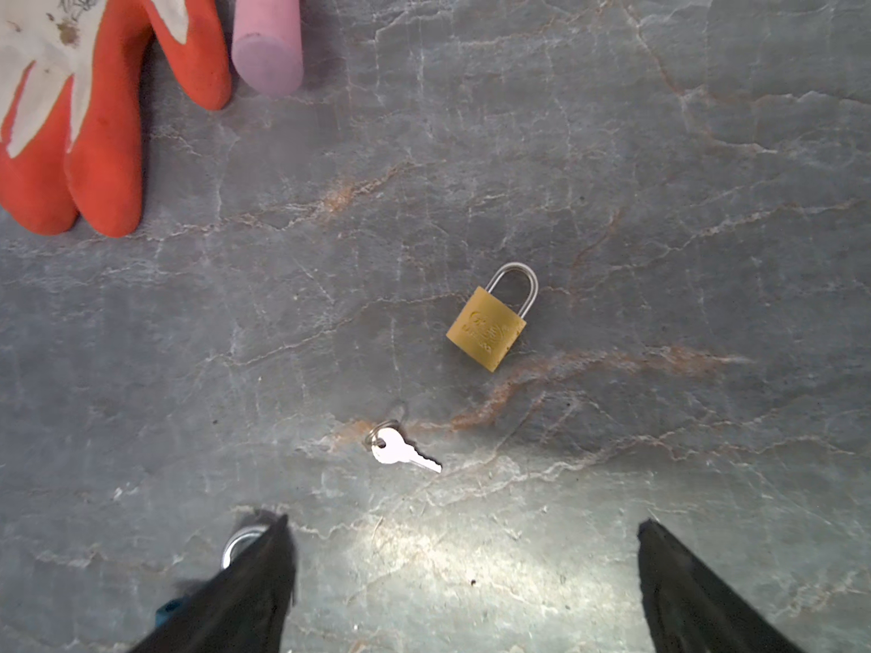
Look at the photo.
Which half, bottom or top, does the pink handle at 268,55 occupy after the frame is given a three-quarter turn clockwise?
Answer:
bottom
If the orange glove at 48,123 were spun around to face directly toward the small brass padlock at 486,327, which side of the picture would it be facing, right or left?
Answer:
right
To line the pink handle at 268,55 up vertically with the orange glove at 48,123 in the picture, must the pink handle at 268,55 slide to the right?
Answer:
no
